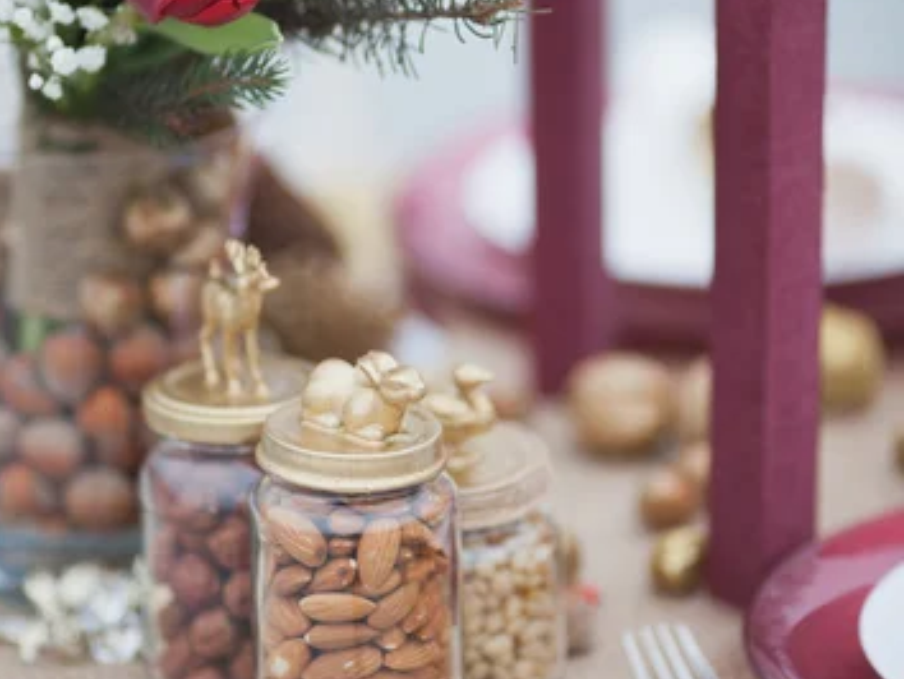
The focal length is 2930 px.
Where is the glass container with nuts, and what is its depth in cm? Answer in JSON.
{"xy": [208, 501], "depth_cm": 93.9}
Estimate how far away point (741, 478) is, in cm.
100.1
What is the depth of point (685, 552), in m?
1.02
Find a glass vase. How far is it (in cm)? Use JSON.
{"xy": [57, 312], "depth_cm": 100.5}
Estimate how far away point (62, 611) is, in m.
1.01
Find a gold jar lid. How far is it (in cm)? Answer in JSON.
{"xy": [356, 430], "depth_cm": 87.9}
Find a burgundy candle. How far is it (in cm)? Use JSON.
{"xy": [764, 190], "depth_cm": 96.7}
